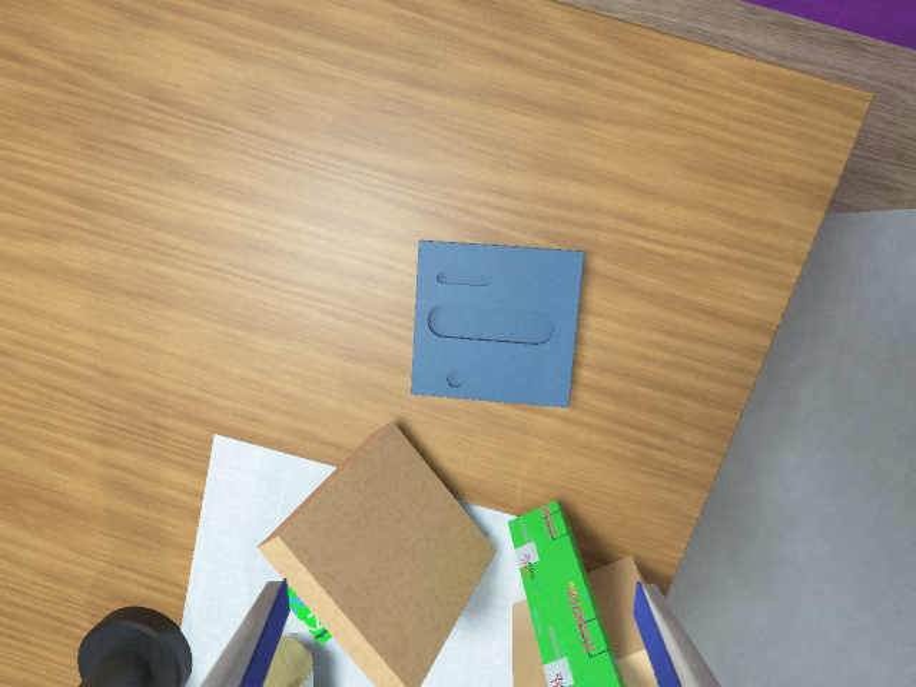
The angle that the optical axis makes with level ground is 78 deg.
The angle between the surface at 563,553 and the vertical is 27 deg.
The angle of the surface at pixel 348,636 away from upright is 62 deg.
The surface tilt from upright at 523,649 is 0 deg.
